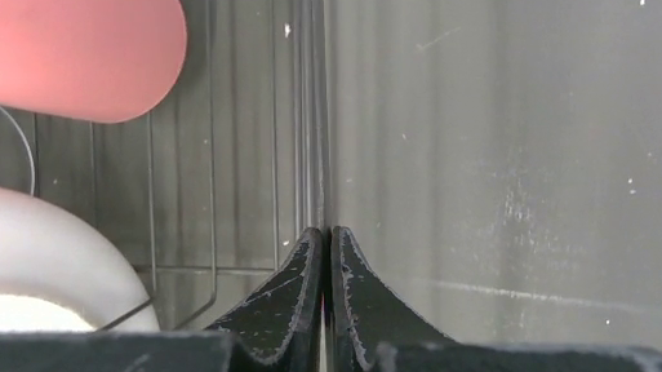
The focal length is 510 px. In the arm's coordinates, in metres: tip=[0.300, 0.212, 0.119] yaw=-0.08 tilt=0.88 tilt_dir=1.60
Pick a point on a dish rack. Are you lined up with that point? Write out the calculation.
Dish rack: at (204, 186)
Where the gripper would land if it went straight down: (358, 212)
Offset right in the image ≈ -0.079 m
Offset up in the image ≈ 0.013 m
Image right, in the arm's axes = (cos(yaw), sin(yaw)) = (cos(-0.08), sin(-0.08)) = (0.997, -0.080)
Image up, in the arm's axes = (-sin(yaw), cos(yaw)) = (0.080, 0.997)
Move = offset right · image right + offset up · image up = -0.079 · (0.997, -0.080) + 0.013 · (0.080, 0.997) = (-0.078, 0.019) m
Goal = tip + move = (0.300, 0.212) + (-0.078, 0.019) = (0.222, 0.231) m
Length of the move = √((-0.078)² + 0.019²) = 0.080 m
Lined up (within 0.02 m)? 0.080 ≥ 0.02, so no
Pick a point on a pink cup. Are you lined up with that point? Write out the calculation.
Pink cup: at (49, 21)
Where the gripper would land if it went straight down: (358, 212)
Offset right in the image ≈ -0.089 m
Offset up in the image ≈ 0.067 m
Image right, in the arm's axes = (cos(yaw), sin(yaw)) = (cos(-0.08), sin(-0.08)) = (0.997, -0.080)
Image up, in the arm's axes = (-sin(yaw), cos(yaw)) = (0.080, 0.997)
Move = offset right · image right + offset up · image up = -0.089 · (0.997, -0.080) + 0.067 · (0.080, 0.997) = (-0.083, 0.074) m
Goal = tip + move = (0.300, 0.212) + (-0.083, 0.074) = (0.217, 0.286) m
Length of the move = √((-0.083)² + 0.074²) = 0.111 m
Lined up (within 0.02 m)? 0.111 ≥ 0.02, so no
